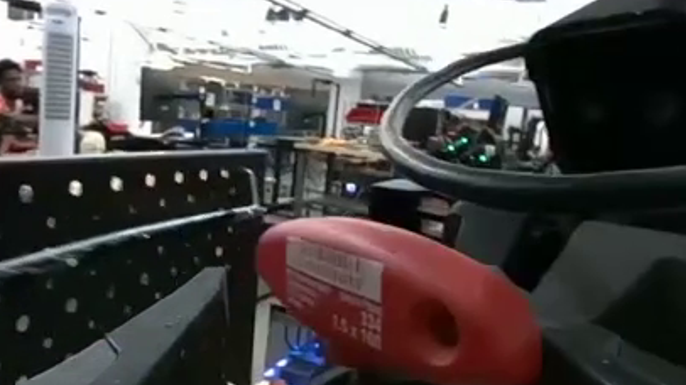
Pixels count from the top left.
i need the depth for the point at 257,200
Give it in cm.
about 38.5 centimetres
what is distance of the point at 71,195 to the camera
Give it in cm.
about 22.9 centimetres
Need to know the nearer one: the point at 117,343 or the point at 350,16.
the point at 117,343
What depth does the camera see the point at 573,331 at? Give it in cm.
about 7.8 centimetres
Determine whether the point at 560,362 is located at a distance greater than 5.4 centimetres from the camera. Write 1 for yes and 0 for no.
1
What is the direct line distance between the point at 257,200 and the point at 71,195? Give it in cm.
about 16.7 centimetres
